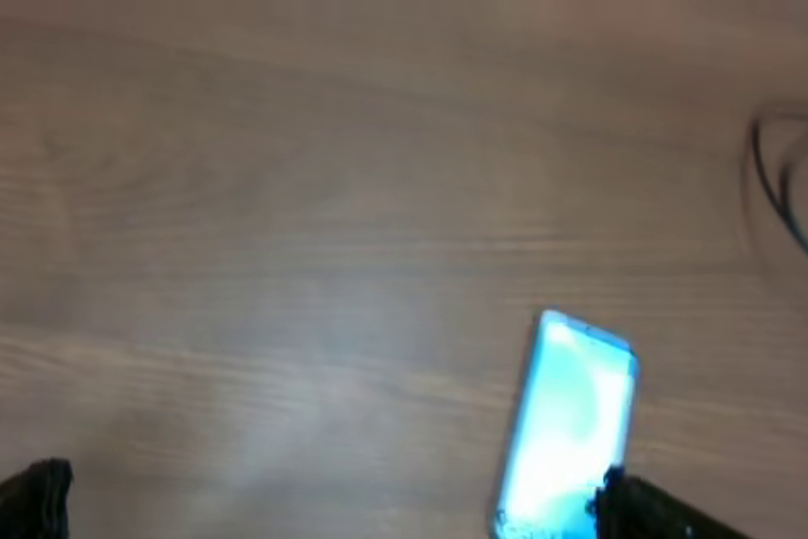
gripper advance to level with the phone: 21 cm
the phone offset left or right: Right: 15 cm
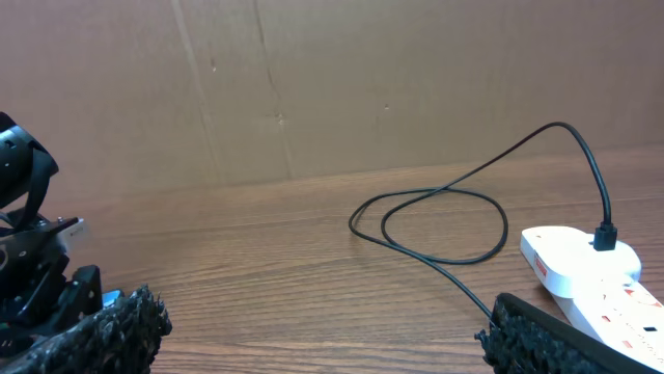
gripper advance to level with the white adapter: 14 cm
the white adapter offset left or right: Right: 21 cm
